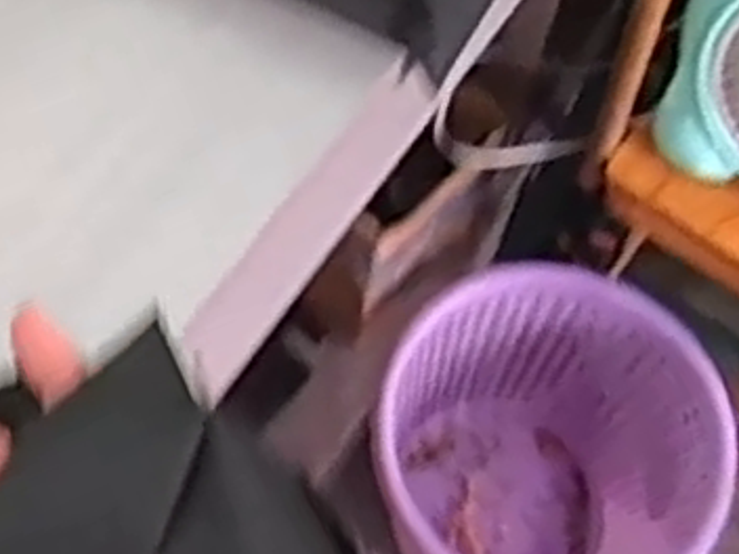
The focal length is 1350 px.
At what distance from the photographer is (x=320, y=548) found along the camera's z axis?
395mm

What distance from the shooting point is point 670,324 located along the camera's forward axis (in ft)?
3.547

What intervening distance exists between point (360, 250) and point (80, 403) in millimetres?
623

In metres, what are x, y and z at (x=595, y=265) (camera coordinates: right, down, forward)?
(0.182, -0.010, 1.109)

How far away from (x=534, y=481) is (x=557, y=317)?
0.683 ft

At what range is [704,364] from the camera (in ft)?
3.493

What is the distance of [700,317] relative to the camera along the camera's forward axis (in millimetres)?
1351

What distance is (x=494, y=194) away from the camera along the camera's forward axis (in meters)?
1.202

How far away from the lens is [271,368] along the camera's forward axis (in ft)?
3.742

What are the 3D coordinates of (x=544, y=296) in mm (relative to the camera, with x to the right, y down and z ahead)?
(142, 15, 1120)

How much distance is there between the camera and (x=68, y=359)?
1.354 ft

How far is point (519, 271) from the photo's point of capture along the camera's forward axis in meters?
1.113

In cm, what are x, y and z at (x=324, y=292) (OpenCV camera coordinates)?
(-3.8, 1.2, 109.1)

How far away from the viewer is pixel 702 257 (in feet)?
3.337
